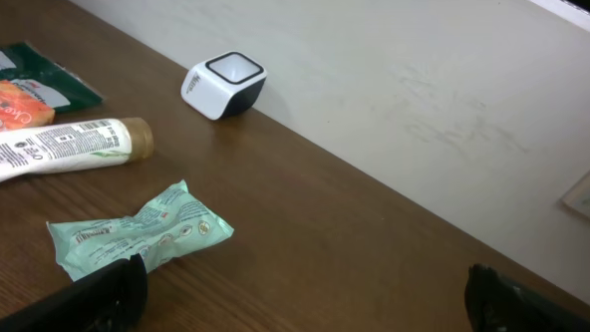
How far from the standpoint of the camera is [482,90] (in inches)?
20.76

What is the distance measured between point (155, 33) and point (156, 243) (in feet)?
1.829

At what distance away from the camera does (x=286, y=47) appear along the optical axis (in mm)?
594

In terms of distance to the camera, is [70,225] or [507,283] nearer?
[507,283]

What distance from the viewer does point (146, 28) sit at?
66.2 centimetres

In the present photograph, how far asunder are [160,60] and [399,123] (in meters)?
0.476

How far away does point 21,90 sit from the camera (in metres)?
0.329

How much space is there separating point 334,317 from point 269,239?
0.106m

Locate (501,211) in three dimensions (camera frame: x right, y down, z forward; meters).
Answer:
(0.385, 0.085, 0.595)

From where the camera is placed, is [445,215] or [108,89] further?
[445,215]

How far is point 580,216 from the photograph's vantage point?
1.843ft

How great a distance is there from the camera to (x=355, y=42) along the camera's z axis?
555mm

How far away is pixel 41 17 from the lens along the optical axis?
22.00 inches

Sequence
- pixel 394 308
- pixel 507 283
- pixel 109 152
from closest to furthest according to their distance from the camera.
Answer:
1. pixel 507 283
2. pixel 109 152
3. pixel 394 308

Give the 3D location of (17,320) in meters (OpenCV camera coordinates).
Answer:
(-0.052, 0.029, 0.061)

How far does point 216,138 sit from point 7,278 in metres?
0.309

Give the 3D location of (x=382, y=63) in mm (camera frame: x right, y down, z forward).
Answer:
(151, -178, 556)

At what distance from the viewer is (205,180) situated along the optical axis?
1.315 ft

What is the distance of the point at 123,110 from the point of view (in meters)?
0.443

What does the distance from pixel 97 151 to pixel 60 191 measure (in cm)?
4.8

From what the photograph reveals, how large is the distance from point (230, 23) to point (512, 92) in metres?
0.507

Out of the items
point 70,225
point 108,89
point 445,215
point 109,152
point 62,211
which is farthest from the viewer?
point 445,215

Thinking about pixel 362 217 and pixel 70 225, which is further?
pixel 362 217
